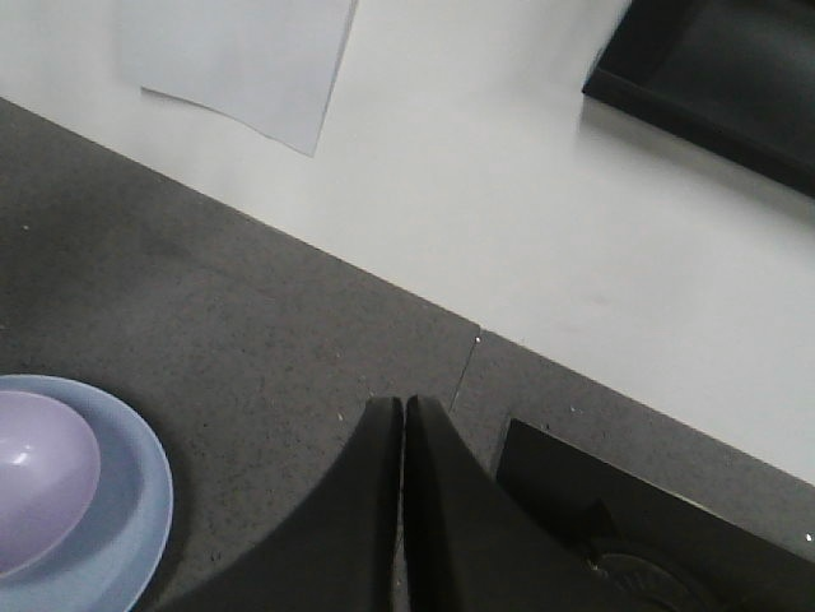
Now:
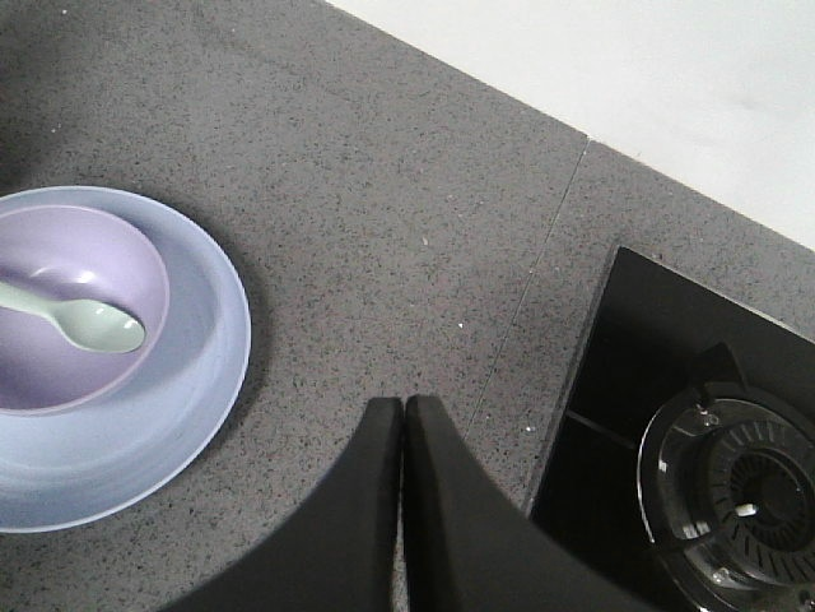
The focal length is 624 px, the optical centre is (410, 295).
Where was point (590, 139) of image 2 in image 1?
[481, 328]
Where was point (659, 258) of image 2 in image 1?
[546, 428]
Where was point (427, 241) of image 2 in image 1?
[342, 417]
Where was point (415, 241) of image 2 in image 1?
[331, 417]
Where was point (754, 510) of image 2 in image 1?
out of view
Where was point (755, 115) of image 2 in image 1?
[606, 307]
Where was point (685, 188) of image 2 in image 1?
[564, 367]
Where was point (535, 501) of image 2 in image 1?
out of view
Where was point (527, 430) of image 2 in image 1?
hidden
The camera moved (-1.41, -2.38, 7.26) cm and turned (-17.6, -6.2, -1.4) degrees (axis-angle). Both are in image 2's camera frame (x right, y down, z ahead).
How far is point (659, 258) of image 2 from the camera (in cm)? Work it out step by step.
Match in image 1: (546, 428)
Lens distortion: small
Without the rotation = (546, 428) rotated by (17.6, 6.2, 1.4) degrees = (615, 239)
Disparity in x = 615 − 659 = -44 px
Pixels from centre = 615 − 410 = 205 px
Depth = (focal length × move right − pixels from centre × move ahead) / disparity = (624 × (-1.41) − 205 × 7.26) / (-44) = (-879.84 − 1488.3) / (-44) = -2368.14 / (-44) = 53.8 cm
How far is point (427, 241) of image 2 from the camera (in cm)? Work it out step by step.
Match in image 1: (342, 417)
Lens distortion: small
Without the rotation = (342, 417) rotated by (17.6, 6.2, 1.4) degrees = (410, 222)
Disparity in y = 222 − 241 = -19 px
Pixels from centre = 222 − 295 = -73 px
Depth = (focal length × move down − pixels from centre × move ahead) / disparity = (624 × (-2.38) − (-73) × 7.26) / (-19) = (-1485.12 − (-529.98)) / (-19) = -955.14 / (-19) = 50.3 cm
